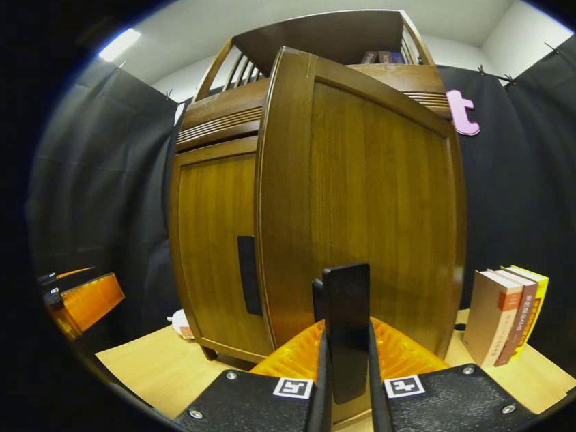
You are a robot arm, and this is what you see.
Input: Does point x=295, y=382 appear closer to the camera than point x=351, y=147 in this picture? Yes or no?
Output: Yes.
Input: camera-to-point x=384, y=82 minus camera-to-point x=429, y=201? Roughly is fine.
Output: 2 inches.
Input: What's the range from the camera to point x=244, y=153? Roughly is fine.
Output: 15 inches.
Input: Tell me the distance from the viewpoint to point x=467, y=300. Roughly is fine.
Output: 22 inches.
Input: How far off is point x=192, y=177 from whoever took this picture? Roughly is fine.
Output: 17 inches.
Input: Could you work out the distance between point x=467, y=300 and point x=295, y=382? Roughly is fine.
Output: 35 inches.
